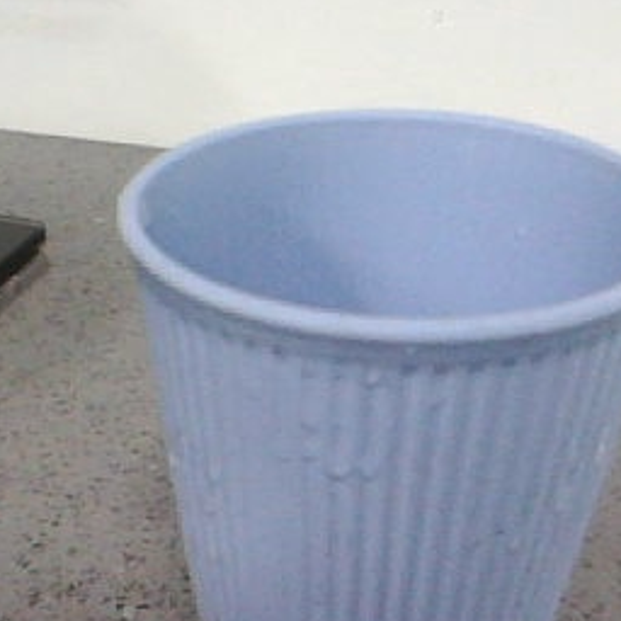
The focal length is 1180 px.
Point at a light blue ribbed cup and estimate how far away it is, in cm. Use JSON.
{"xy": [403, 302], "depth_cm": 22.6}
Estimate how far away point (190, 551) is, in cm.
20.0
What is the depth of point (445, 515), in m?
0.16
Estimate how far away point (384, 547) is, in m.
0.17
